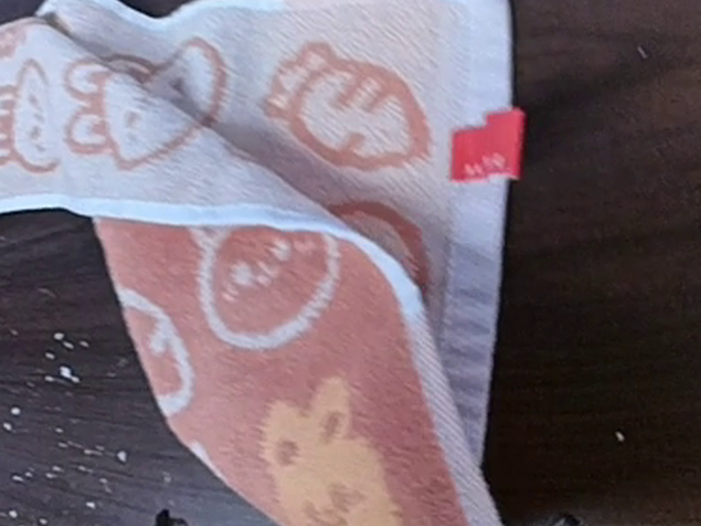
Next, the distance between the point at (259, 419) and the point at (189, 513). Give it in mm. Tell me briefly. Approximately 66 millimeters.
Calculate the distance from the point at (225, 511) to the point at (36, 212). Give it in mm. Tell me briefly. Around 155 millimeters.
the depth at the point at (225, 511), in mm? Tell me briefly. Around 202 millimeters.
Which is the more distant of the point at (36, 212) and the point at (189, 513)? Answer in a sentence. My answer is the point at (36, 212).
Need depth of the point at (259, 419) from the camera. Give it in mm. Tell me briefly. Approximately 171 millimeters.
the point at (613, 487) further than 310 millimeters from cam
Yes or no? No
